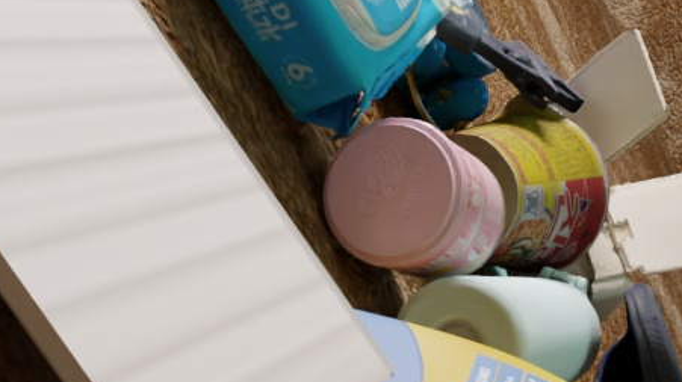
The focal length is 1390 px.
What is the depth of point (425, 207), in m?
0.614
